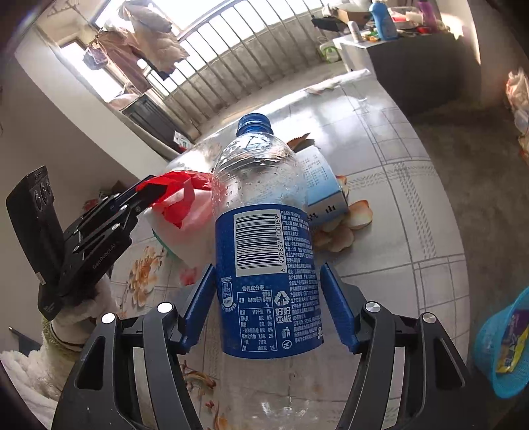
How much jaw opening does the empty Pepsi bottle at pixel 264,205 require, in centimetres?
To fit around the empty Pepsi bottle at pixel 264,205, the fingers should spread 5.1 centimetres.

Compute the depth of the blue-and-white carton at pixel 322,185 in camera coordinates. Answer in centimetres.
From the lens, the blue-and-white carton at pixel 322,185 is about 15.1 centimetres away.

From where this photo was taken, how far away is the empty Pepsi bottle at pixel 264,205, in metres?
In camera coordinates, the empty Pepsi bottle at pixel 264,205 has a depth of 0.102 metres.

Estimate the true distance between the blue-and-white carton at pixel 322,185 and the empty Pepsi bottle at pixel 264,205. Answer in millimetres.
distance from the blue-and-white carton at pixel 322,185 to the empty Pepsi bottle at pixel 264,205 is roughly 68 millimetres

